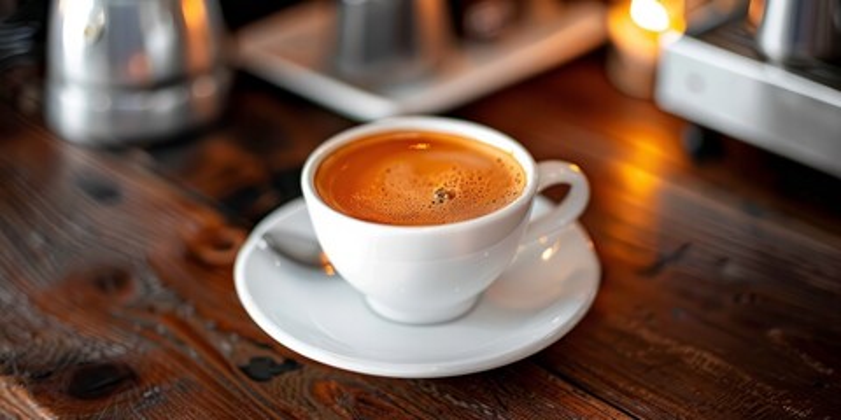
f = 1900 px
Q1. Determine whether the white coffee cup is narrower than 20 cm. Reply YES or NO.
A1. YES

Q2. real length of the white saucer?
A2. About 13.3 cm, I think.

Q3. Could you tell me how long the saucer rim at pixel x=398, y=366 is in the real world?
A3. Probably 12.6 cm.

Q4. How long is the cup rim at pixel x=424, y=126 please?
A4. That's around 9.2 cm.

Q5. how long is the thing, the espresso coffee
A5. I'd put the espresso coffee at 8.1 cm.

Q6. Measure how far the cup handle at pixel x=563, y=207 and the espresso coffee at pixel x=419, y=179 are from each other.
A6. It comes to 6.0 cm.

